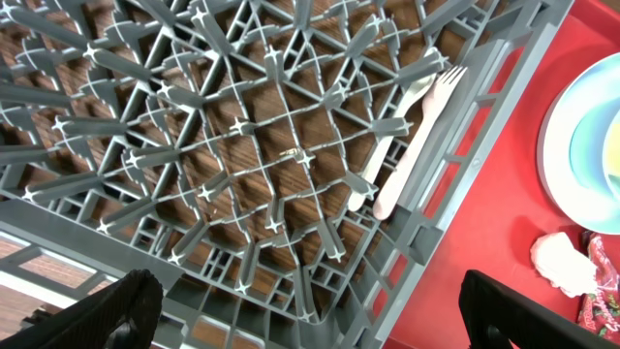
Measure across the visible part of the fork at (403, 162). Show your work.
Physical size ≈ 15.7 cm
Opposite edges: (375, 216), (454, 66)
Apparent size = √((454 - 375)² + (216 - 66)²) = 170 px
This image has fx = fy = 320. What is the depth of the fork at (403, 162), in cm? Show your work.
Depth = focal length × physical size / apparent size = 320 × 15.7 / 170 = 29.6 cm
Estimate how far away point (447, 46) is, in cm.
30.9
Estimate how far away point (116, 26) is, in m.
0.251
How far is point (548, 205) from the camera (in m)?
0.337
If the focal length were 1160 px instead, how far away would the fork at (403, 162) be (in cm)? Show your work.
Depth = focal length × physical size / apparent size = 1160 × 15.7 / 170 = 107.1 cm
